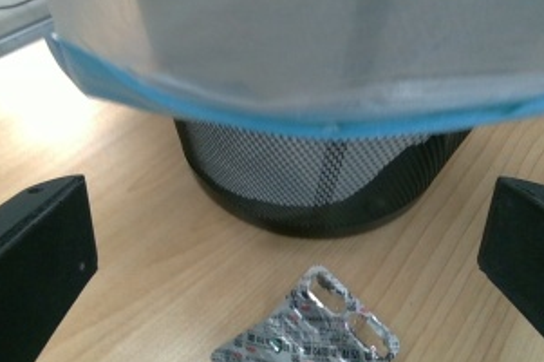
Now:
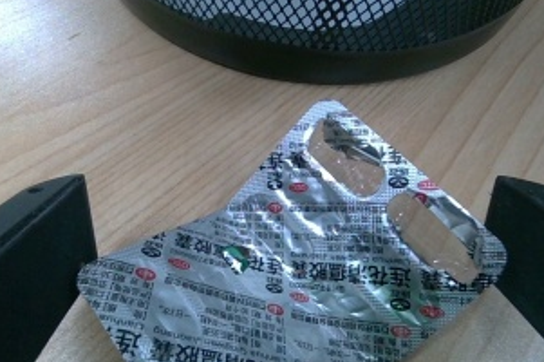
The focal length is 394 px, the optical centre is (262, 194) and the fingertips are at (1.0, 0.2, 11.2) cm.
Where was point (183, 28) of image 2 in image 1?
[238, 208]
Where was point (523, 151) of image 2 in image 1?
[431, 276]
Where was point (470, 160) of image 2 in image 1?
[400, 283]
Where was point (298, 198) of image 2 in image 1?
[305, 313]
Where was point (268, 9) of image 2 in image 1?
[286, 193]
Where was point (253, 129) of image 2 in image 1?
[280, 268]
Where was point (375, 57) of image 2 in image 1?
[346, 224]
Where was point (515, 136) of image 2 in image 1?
[427, 267]
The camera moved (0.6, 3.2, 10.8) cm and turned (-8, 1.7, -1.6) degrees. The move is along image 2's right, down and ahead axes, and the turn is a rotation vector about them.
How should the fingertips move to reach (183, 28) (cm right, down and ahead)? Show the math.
Match in image 1: (238, 208)
Lens distortion: small
Without the rotation = (238, 208) rotated by (8, -1.7, 1.6) degrees = (226, 152)
Shift in y = 152 − 28 = 124 px
Pixels from centre = 152 − 194 = -42 px
Depth = (focal length × move down − pixels from centre × move ahead) / shift = (394 × 3.2 − (-42) × 10.8) / 124 = (1260.8 − (-453.6)) / 124 = 1714.4 / 124 = 13.8 cm
Right of the camera = (x − centre x) × depth / focal length = (183 − 262) × 13.8 / 394 = -2.8 cm
Down from the camera = (y − centre y) × depth / focal length = (28 − 194) × 13.8 / 394 = -5.8 cm
Offset = (right, down, depth) − fingertips = (-2.8, -5.8, 13.8) − (1.0, 0.2, 11.2) = (-3.8, -6.0, 2.6) cm
Between the fingers? no
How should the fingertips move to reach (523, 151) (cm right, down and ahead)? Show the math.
Match in image 1: (431, 276)
Lens distortion: small
Without the rotation = (431, 276) rotated by (8, -1.7, 1.6) degrees = (413, 224)
Shift in x = 413 − 523 = -110 px
Pixels from centre = 413 − 262 = 151 px
Depth = (focal length × move right − pixels from centre × move ahead) / shift = (394 × 0.6 − 151 × 10.8) / (-110) = (236.4 − 1630.8) / (-110) = -1394.4 / (-110) = 12.7 cm
Right of the camera = (x − centre x) × depth / focal length = (523 − 262) × 12.7 / 394 = 8.4 cm
Down from the camera = (y − centre y) × depth / focal length = (151 − 194) × 12.7 / 394 = -1.4 cm
Offset = (right, down, depth) − fingertips = (8.4, -1.4, 12.7) − (1.0, 0.2, 11.2) = (7.4, -1.6, 1.5) cm
Between the fingers? no
